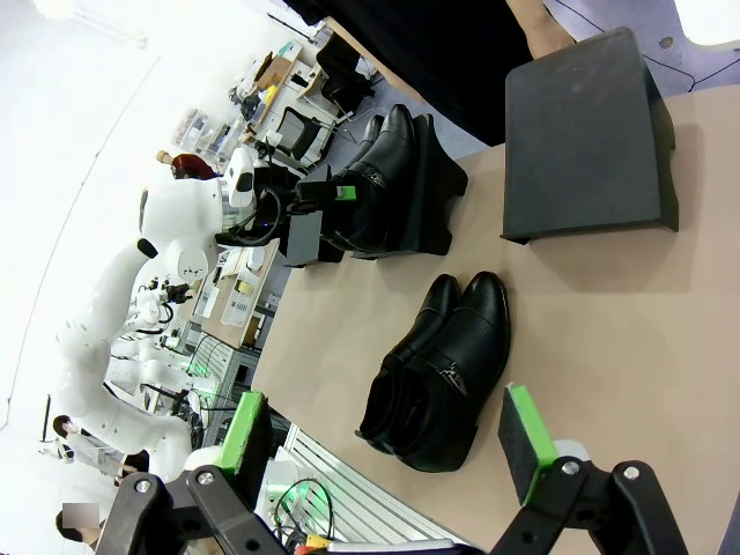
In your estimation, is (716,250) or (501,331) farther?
(501,331)

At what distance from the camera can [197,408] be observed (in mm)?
2046

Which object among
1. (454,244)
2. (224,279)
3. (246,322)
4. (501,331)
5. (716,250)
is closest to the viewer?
(716,250)

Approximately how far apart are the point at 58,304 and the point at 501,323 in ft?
16.318

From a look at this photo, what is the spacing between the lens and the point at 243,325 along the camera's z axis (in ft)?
6.660

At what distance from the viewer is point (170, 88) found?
4384mm

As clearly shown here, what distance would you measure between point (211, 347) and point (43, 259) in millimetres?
3086

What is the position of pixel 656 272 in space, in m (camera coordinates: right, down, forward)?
(0.303, -0.014, 0.375)

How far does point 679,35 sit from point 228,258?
2835mm

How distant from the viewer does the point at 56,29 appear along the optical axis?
3273 mm

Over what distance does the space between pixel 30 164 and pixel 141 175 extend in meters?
1.428

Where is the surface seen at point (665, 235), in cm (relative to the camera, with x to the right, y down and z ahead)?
(32.1, -5.5, 37.8)

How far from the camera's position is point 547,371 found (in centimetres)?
45.0

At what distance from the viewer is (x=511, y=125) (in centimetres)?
51.2

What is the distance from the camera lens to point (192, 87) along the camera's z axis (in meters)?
4.557

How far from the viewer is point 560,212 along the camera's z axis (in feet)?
1.444

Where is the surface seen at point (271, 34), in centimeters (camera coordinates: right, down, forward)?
(-131.2, -330.0, 472.3)

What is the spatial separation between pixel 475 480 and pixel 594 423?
168 mm

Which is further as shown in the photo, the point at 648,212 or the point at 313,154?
the point at 313,154

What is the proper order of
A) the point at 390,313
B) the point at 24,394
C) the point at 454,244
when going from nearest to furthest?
the point at 454,244 < the point at 390,313 < the point at 24,394

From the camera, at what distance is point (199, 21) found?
4187 mm

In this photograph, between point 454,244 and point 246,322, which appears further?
point 246,322

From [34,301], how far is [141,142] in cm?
225.2
